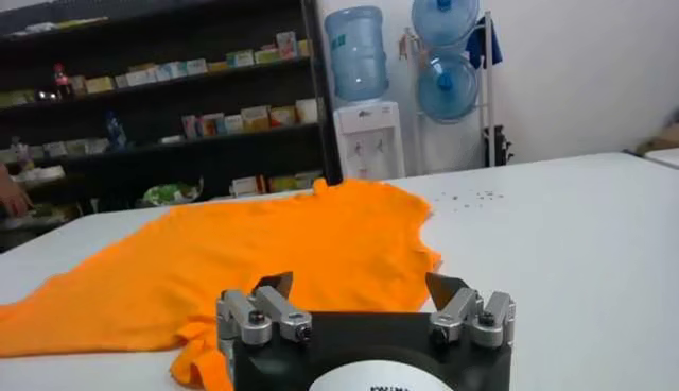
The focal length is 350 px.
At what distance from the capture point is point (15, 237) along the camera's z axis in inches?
91.46

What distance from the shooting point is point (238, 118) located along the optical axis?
74.75 inches

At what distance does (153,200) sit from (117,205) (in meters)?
0.318

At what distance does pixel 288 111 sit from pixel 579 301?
68.78 inches

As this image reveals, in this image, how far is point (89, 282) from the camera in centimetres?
48.1

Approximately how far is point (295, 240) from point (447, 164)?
1626 millimetres

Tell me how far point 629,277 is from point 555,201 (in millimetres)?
199

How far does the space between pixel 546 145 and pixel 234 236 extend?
1923 mm

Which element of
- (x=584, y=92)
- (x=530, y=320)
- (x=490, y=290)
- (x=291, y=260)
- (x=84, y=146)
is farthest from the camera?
(x=84, y=146)

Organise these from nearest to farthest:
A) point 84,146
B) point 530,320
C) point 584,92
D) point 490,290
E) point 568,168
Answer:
point 530,320 < point 490,290 < point 568,168 < point 584,92 < point 84,146

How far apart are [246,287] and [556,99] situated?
2008mm

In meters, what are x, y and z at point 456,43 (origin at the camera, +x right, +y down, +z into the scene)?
(0.472, -0.640, 1.441)

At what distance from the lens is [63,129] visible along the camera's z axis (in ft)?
6.930

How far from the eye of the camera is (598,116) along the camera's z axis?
1.855 m

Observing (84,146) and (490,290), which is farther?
(84,146)

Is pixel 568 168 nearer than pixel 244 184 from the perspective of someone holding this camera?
Yes

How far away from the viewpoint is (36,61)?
2003 millimetres

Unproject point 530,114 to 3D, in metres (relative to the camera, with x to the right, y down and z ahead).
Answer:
(1.019, -0.449, 1.877)

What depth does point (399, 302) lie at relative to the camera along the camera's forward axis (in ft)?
1.092

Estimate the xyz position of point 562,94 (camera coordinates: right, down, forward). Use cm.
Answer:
(116.6, -54.6, 183.3)

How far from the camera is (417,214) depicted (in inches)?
20.67

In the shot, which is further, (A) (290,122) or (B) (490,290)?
(A) (290,122)

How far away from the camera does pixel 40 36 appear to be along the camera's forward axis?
70.33 inches
